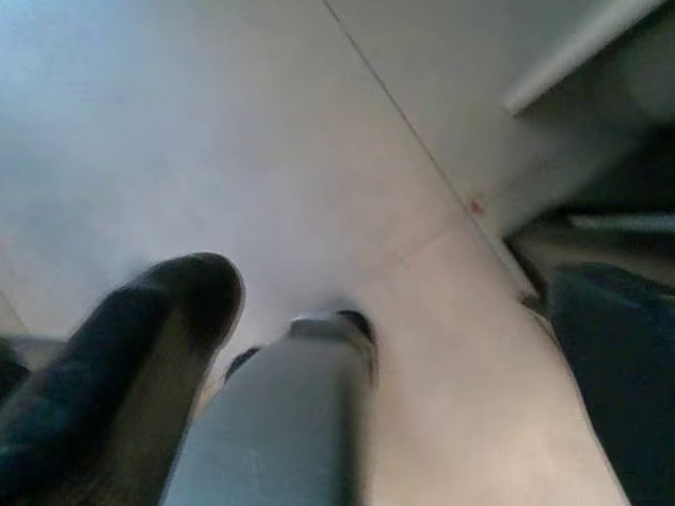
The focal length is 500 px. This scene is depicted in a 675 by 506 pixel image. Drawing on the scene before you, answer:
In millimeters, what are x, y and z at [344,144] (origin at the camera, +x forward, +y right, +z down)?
(634, 8, -138)

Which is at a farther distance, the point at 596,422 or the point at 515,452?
the point at 515,452

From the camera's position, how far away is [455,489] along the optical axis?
0.674m

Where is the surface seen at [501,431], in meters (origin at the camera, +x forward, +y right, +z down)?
(0.669, 0.219, 0.237)

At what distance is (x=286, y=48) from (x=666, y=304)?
0.617 m

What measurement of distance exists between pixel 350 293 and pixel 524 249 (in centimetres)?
22.0

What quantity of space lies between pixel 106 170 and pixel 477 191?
47.5cm

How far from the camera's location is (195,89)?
2.047 feet

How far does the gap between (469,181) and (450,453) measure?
361 mm

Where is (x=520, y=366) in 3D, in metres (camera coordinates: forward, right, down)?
(0.664, 0.242, 0.150)

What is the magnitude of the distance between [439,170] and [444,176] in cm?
1.0

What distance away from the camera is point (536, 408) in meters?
0.667

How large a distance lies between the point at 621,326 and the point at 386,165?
574 millimetres

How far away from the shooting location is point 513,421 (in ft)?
2.192

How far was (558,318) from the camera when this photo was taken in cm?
10.1

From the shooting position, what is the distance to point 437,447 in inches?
26.35

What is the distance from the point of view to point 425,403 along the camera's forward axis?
66.5cm

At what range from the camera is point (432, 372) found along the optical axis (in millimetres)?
663

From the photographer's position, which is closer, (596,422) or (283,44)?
(596,422)

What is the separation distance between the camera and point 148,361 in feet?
0.214

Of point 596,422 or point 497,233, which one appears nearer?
point 596,422
